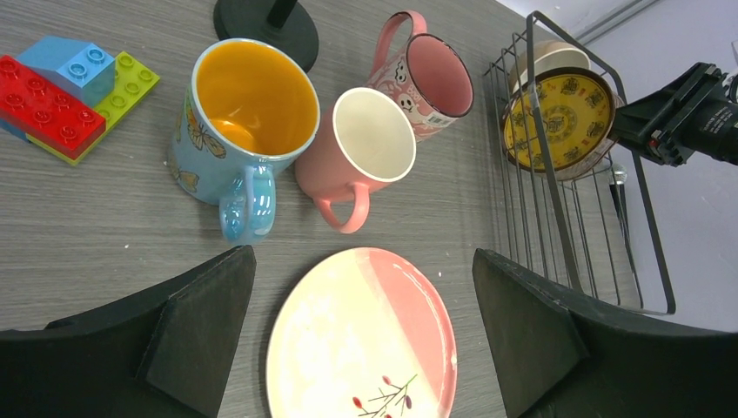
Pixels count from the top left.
(1) If the pink mug at pixel column 367, row 156 had been mistakenly moved to exactly where the orange-lined mug at pixel column 250, row 115 is, which way would it need to go back in the image, left or right?
Solution: right
(2) Which side of the orange-lined mug at pixel column 250, row 115, right or left from the camera's view, can a gripper come in from sideways with no risk of bumping the pink mug at pixel column 367, row 156?
Solution: left
